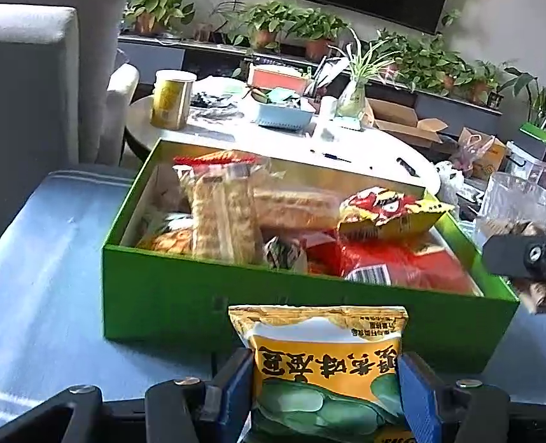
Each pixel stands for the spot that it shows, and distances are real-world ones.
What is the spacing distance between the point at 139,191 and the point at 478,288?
10.02 inches

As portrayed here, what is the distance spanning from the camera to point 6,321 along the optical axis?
0.254m

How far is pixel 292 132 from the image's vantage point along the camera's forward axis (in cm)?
105.9

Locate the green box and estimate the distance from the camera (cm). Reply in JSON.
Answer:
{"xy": [171, 296], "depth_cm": 25.4}

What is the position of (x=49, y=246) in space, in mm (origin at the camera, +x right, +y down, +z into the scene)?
(-169, 17, 332)

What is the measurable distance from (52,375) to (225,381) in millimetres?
167

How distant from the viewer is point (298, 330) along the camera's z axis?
0.133 meters

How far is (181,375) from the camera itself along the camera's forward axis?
25.4 centimetres

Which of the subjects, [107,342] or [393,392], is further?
[107,342]

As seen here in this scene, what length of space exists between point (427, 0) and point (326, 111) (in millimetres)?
1638

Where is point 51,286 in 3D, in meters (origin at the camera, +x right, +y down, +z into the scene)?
(-0.149, 0.041, 0.294)

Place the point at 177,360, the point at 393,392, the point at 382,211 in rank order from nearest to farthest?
the point at 393,392, the point at 177,360, the point at 382,211

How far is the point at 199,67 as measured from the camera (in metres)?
2.171

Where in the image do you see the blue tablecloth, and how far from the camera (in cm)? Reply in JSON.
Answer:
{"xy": [25, 309], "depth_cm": 26.8}

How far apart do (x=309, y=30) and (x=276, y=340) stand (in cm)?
234.3

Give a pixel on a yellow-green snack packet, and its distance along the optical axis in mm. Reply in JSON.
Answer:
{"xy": [324, 385], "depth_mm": 124}

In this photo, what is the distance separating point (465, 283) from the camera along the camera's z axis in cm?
30.3

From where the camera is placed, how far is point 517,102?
105.29 inches

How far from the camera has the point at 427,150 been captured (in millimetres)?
2321

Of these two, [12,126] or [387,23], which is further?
[387,23]
